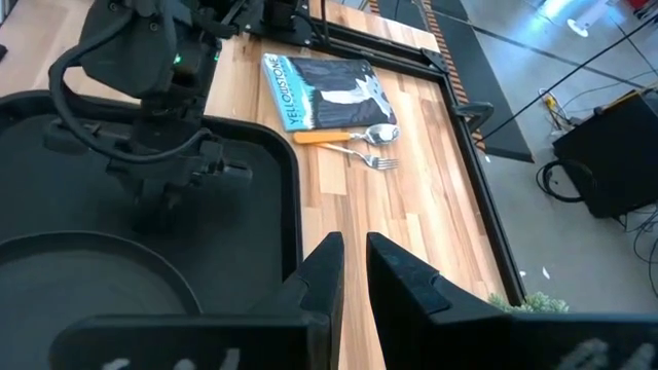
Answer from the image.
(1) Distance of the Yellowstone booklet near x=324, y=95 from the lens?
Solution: About 57.5 cm.
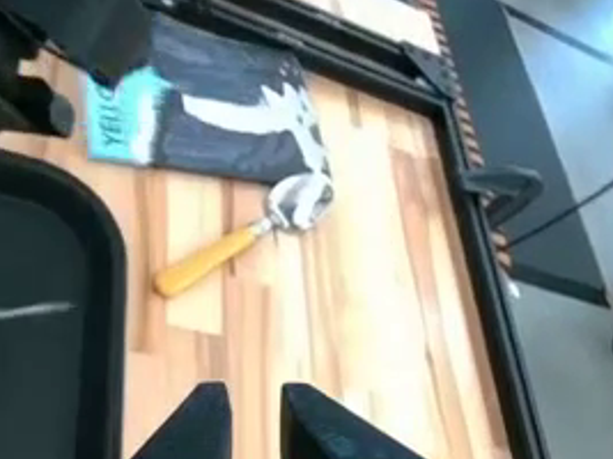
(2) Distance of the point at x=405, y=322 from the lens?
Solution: About 61.8 cm.
